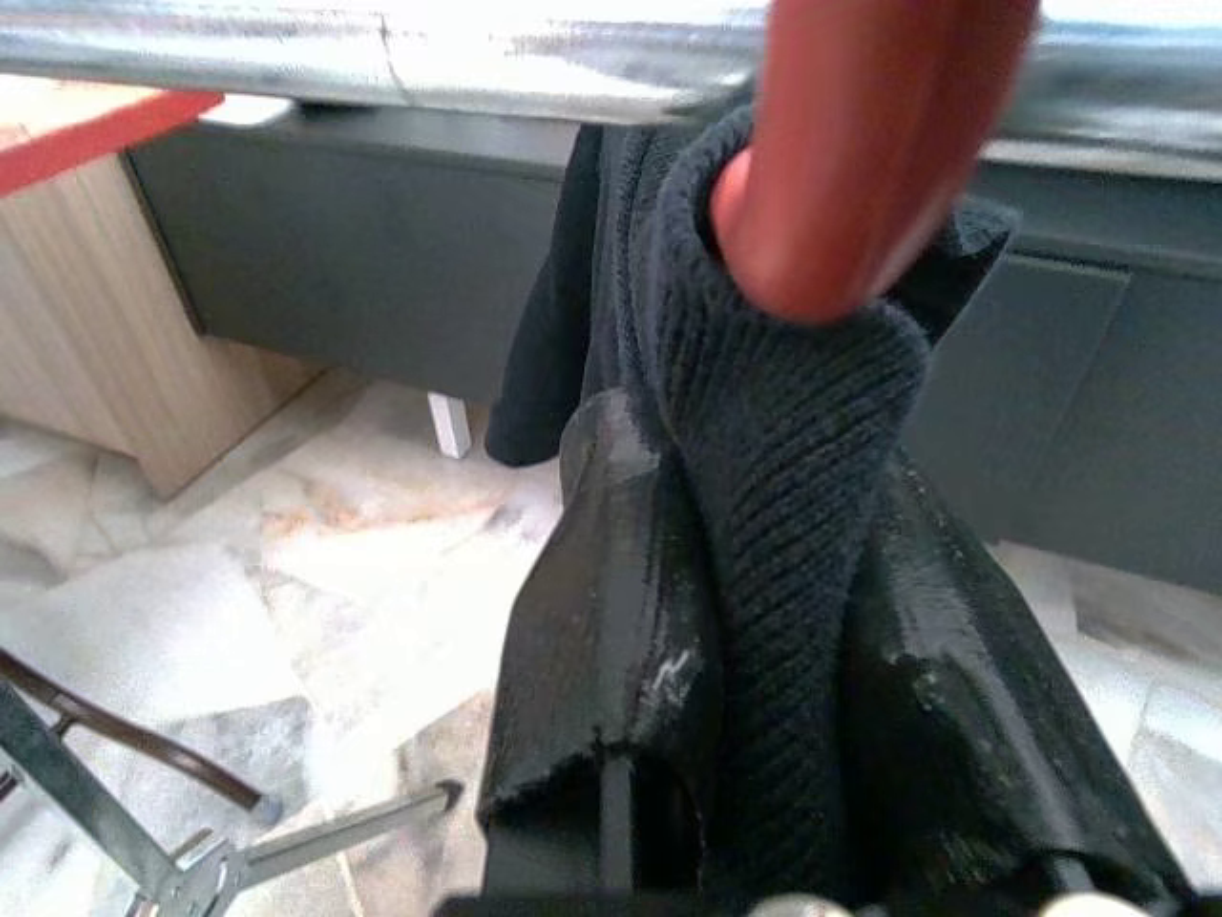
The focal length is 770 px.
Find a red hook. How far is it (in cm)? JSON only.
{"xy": [860, 155], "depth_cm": 6.5}
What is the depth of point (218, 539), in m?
1.117
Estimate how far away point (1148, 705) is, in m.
0.892
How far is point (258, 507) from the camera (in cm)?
116.6
